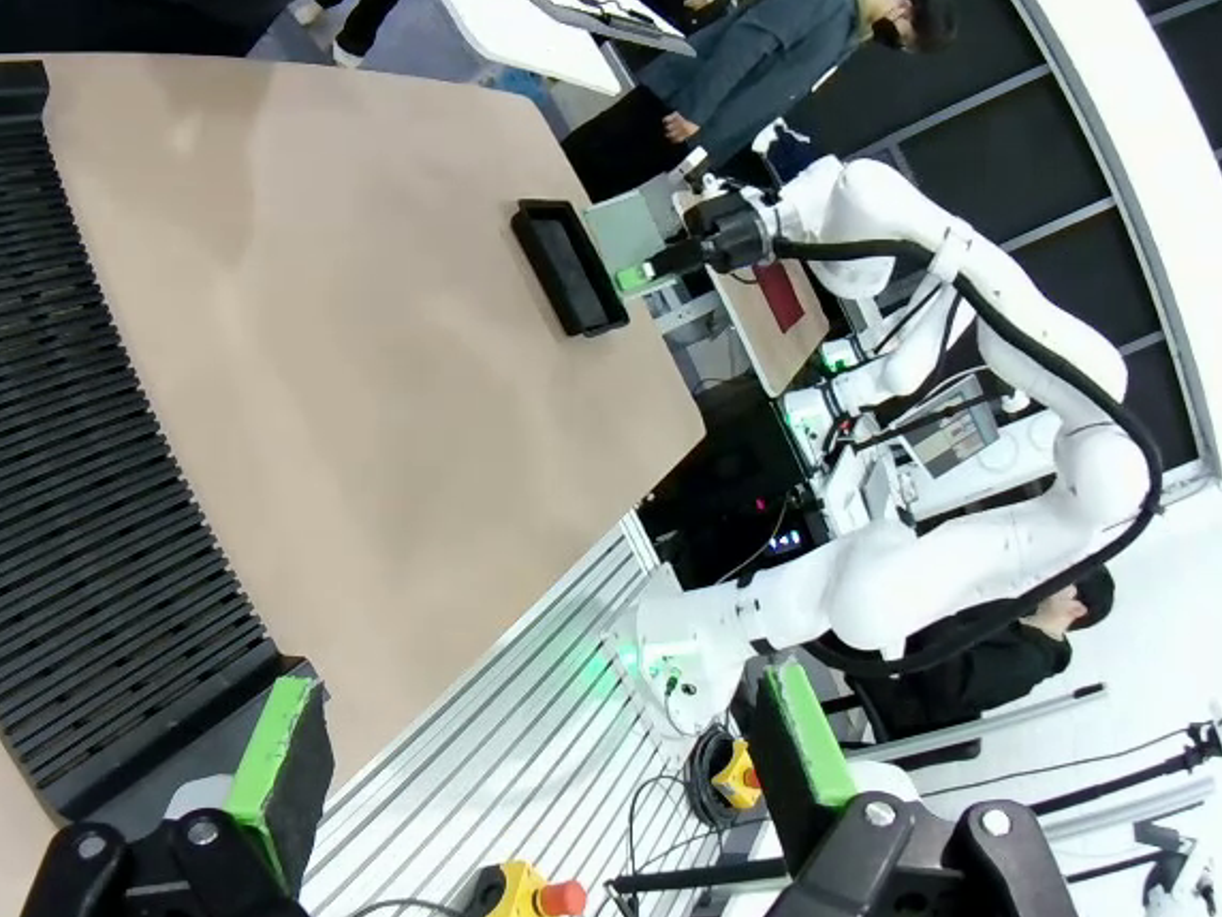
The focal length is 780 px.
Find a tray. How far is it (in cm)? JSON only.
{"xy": [565, 268], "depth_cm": 96.7}
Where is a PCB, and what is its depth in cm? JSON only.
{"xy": [631, 236], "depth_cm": 108.4}
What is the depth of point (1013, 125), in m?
3.68
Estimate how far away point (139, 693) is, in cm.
37.0
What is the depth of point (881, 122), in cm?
406.6
